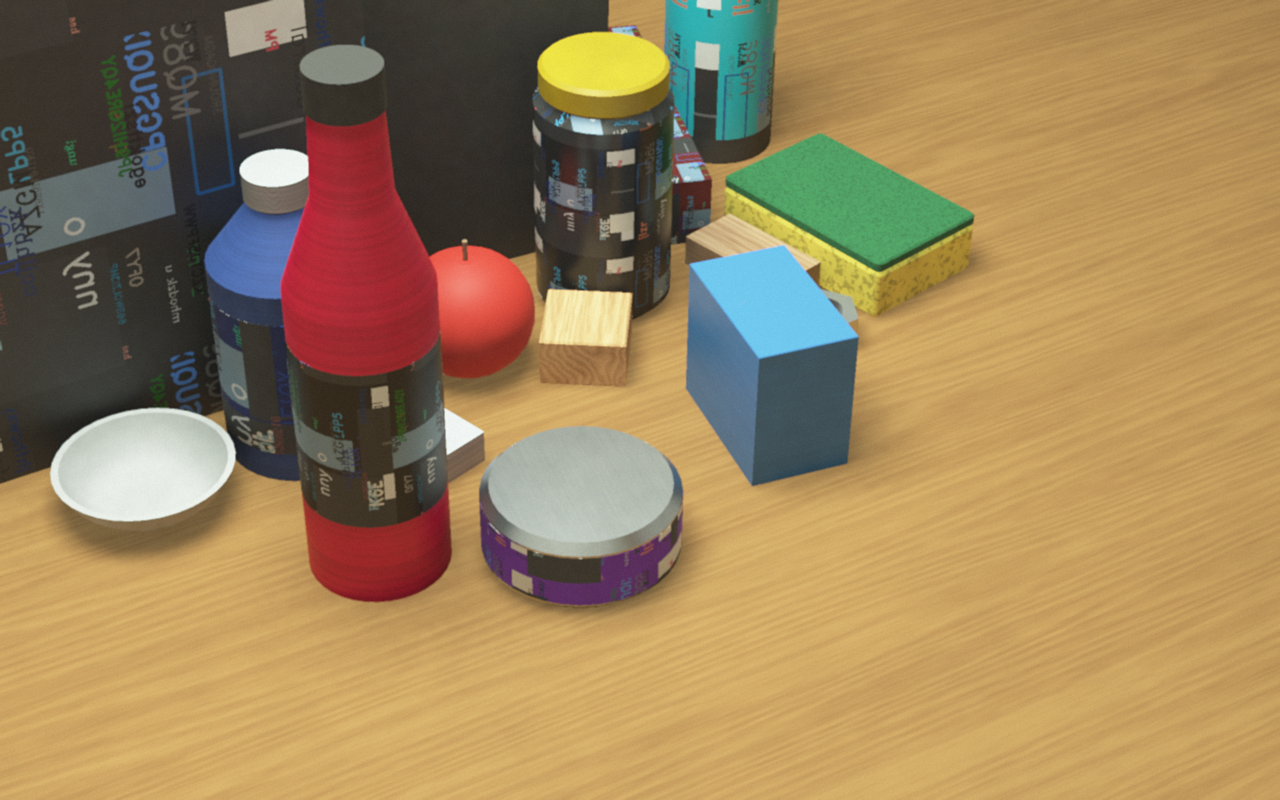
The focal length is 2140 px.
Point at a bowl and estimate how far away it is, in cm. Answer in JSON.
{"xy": [143, 468], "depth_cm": 94.1}
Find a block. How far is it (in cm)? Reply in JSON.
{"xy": [770, 364], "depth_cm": 90.5}
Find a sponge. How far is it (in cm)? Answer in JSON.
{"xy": [854, 221], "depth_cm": 105.8}
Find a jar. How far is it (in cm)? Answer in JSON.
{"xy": [604, 168], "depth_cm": 98.2}
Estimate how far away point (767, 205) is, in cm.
107.4
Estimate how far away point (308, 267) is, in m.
0.795
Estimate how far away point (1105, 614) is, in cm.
87.8
